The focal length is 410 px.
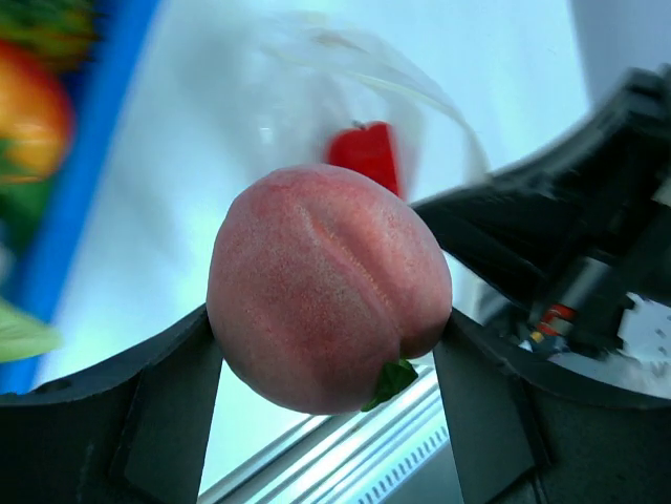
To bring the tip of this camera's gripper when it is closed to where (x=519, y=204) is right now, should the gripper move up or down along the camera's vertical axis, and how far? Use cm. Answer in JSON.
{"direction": "up", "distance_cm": 4.2}

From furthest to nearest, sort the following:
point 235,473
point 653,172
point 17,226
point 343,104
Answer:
point 343,104 → point 17,226 → point 653,172 → point 235,473

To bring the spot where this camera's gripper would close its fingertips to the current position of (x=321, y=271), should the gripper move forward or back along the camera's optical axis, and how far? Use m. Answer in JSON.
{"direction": "back", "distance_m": 0.042}

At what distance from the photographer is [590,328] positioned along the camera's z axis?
175 millimetres

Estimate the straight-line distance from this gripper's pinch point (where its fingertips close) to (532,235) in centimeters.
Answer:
10.1

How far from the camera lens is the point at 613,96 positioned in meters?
0.151

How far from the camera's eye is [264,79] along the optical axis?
384 millimetres

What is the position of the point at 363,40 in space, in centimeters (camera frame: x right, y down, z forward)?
(2.8, -22.8, 43.0)

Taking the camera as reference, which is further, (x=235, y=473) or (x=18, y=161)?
(x=18, y=161)

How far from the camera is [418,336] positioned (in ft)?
0.384

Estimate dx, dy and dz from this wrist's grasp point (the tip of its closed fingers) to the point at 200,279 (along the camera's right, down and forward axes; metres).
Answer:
(-0.124, 0.003, 0.226)

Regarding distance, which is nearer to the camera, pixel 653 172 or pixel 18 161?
pixel 653 172

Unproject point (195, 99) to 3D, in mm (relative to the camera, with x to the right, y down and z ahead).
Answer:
(-124, -137, 356)

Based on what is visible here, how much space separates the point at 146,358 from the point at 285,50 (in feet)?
1.219

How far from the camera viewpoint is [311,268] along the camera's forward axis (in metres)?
0.108

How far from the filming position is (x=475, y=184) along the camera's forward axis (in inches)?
7.93

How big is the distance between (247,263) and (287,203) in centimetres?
2.0

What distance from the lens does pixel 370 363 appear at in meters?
0.110

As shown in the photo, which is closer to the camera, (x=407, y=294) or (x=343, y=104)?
(x=407, y=294)

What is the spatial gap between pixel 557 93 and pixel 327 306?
0.642m

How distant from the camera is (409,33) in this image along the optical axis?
457 mm

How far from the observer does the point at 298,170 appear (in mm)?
121

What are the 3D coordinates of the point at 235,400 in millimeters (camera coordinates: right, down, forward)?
(-16, 22, 62)

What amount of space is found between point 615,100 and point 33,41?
11.22 inches

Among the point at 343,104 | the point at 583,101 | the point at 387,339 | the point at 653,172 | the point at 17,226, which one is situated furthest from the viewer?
the point at 583,101

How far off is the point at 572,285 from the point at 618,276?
0.055ft

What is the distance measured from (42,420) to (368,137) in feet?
1.196
